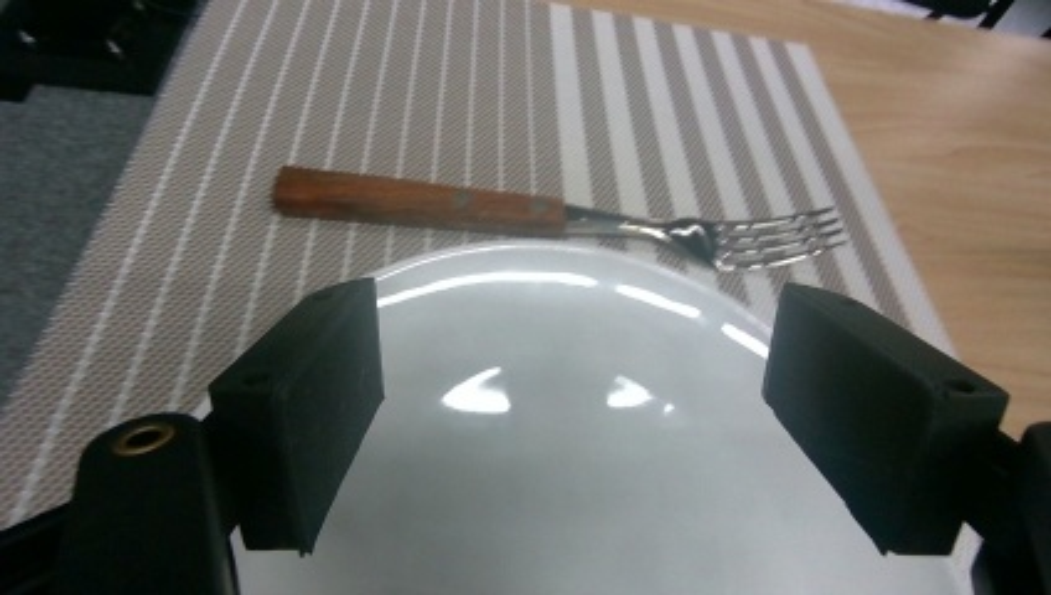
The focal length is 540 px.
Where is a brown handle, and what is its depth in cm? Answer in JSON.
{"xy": [330, 194], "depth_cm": 18.0}
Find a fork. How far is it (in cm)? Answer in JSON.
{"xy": [749, 244], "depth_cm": 21.5}
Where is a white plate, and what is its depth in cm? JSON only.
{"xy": [581, 464], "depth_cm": 15.3}
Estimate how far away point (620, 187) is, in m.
0.22
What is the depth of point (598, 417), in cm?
16.1
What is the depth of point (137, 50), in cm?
101.5
